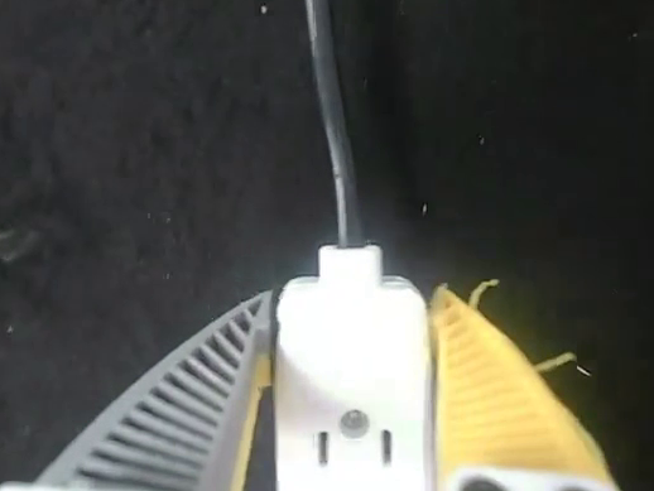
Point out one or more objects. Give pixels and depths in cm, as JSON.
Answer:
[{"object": "outlet socket", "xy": [352, 439], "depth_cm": 11.4}]

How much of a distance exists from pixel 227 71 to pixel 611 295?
108 mm

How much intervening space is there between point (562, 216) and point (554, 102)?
0.027 m

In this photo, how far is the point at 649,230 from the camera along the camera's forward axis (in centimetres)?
13.7

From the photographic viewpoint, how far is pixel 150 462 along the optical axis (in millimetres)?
83

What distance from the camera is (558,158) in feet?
0.445

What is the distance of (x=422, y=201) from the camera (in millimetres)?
140

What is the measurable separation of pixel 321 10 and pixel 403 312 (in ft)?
0.208

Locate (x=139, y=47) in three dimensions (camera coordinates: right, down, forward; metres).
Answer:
(-0.044, -0.047, 0.135)

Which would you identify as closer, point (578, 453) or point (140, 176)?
point (578, 453)

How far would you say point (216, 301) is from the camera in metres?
0.145

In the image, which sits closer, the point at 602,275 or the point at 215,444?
the point at 215,444

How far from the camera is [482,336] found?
11.0 centimetres

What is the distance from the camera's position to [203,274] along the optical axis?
14.4 centimetres

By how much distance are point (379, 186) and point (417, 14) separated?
0.041 meters

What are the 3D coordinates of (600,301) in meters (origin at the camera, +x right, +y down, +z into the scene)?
(0.067, 0.014, 0.141)

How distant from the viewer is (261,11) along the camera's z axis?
13.3cm

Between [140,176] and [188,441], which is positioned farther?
[140,176]
